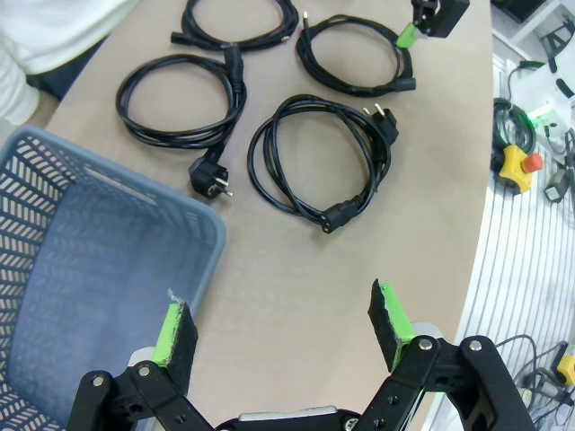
- From this vantage point, how far off is the spot at pixel (503, 33)? Use inches.
- 72.7 inches.
- From where this photo was taken, how far away is the spot at pixel (225, 380)? Use inches.
- 12.5 inches.
- Now determine: the spot at pixel (133, 247) or the spot at pixel (252, 132), which is farther from the camera?
- The spot at pixel (252, 132).
- Is the spot at pixel (190, 235) at a shallower depth than the spot at pixel (280, 74)? True or false?
- True.
- 30 inches: is the spot at pixel (306, 250) farther than that from the camera? True or false?
- False.
